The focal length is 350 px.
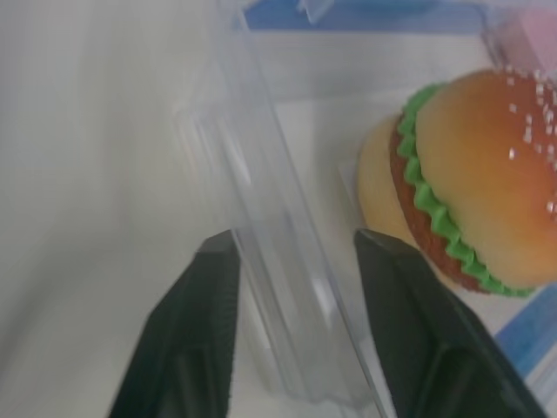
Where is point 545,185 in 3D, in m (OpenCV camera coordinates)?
(0.090, -0.008, 0.114)

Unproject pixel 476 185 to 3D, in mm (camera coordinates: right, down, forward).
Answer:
(71, -9, 122)

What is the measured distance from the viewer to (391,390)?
8.0 centimetres

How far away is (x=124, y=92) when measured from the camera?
0.128 meters

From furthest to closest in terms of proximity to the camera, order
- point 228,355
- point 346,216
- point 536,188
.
point 346,216, point 536,188, point 228,355

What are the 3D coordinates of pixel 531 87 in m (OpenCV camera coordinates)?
(0.093, -0.045, 0.124)

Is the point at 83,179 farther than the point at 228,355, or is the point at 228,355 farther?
the point at 83,179

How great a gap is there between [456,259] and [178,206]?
11.0cm

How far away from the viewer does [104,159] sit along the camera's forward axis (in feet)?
0.393

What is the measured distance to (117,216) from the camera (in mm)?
117

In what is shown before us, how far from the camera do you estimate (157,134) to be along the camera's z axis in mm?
131

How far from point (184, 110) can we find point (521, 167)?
124mm

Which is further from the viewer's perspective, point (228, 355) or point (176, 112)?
point (176, 112)

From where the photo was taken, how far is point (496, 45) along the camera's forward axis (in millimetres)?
279

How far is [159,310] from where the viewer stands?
70 millimetres

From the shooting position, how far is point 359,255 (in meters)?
0.111

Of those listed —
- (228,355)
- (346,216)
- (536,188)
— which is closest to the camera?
(228,355)

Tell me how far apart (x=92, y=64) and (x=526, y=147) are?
15.6 centimetres

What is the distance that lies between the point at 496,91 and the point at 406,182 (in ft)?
0.149

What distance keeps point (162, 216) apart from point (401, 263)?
8.6cm

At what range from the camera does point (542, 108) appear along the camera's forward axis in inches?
4.73

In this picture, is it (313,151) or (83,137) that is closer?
(83,137)

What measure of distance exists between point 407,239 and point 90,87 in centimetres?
13.6
